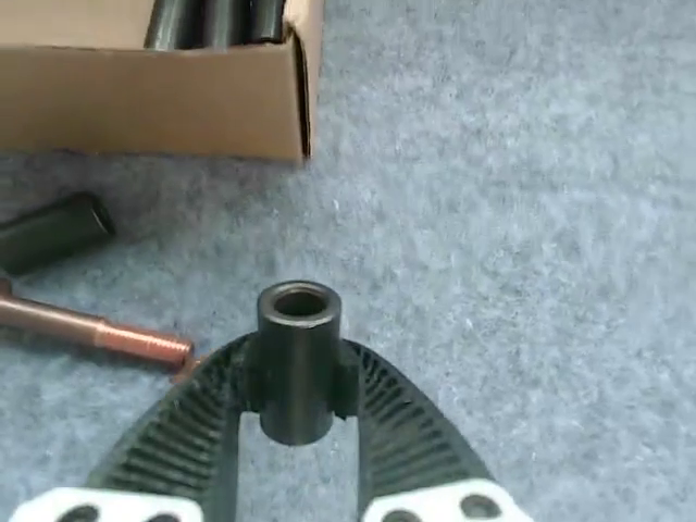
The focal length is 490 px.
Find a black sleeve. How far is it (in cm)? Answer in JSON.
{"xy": [298, 327], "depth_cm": 10.1}
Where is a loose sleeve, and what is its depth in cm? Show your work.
Pixel: (48, 231)
Edges: (42, 207), (61, 259)
Apparent size = sqrt((61 - 42)**2 + (259 - 207)**2) = 55 px
Actual size ~ 1.8 cm
Distance = focal length * actual size / apparent size = 490 * 1.8 / 55 = 16.0 cm
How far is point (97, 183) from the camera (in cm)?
18.9
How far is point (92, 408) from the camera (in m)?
0.16
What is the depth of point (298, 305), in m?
0.11
